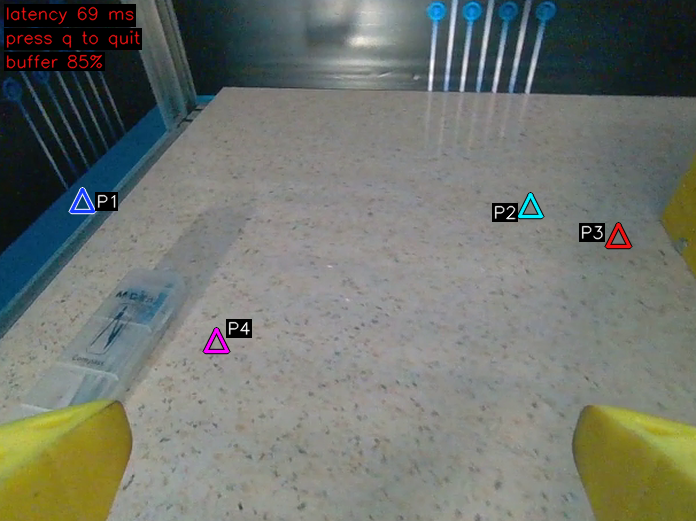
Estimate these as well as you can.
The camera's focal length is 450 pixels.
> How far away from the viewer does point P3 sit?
approximately 32.8 cm
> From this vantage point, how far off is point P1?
approximately 43.0 cm
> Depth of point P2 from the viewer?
approximately 36.0 cm
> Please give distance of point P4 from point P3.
approximately 29.3 cm
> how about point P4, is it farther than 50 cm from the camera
nope
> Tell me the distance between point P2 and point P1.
approximately 41.2 cm
